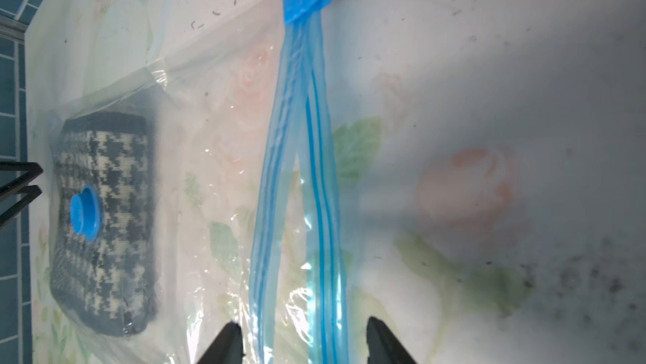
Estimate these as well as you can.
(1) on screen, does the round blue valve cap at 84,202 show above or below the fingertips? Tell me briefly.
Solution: In the photo, the round blue valve cap at 84,202 is above the fingertips.
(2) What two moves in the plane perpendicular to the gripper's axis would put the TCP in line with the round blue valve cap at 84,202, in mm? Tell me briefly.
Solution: Shift 200 millimetres to the left and 26 millimetres down.
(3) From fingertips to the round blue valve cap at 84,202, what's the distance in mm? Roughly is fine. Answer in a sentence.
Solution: Distance from the claw tips to the round blue valve cap at 84,202 is estimated at 245 millimetres.
